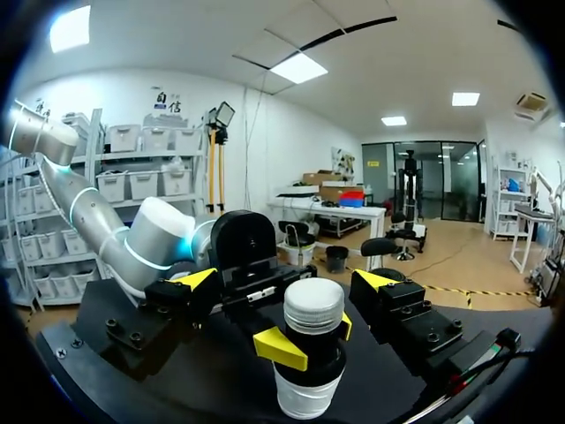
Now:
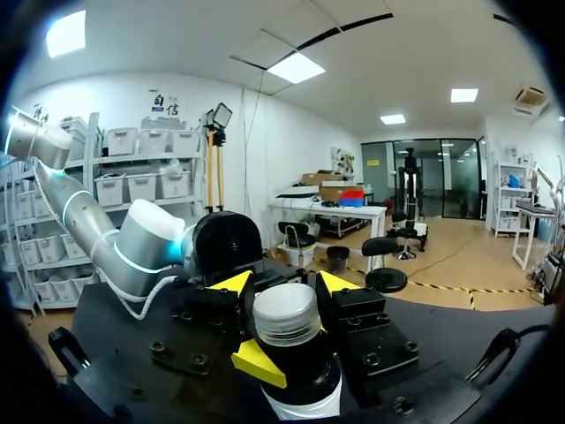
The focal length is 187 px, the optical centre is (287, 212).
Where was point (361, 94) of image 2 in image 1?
[363, 95]
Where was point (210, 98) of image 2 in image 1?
[213, 96]
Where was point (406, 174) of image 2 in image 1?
[406, 176]
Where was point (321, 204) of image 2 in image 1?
[321, 204]
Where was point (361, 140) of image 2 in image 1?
[362, 141]
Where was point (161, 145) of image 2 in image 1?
[163, 142]
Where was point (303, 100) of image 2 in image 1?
[305, 100]
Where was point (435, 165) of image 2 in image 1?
[435, 167]
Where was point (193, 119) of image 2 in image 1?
[196, 117]
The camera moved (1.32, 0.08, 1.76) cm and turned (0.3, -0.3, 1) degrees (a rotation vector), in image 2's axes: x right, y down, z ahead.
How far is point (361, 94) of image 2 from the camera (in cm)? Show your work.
Same point in image 1: (363, 95)
Lens distortion: too large to triangulate
Depth ≈ 246.2 cm
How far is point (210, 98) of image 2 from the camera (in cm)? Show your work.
Same point in image 1: (213, 96)
Lens distortion: too large to triangulate
Depth ≈ 192.1 cm
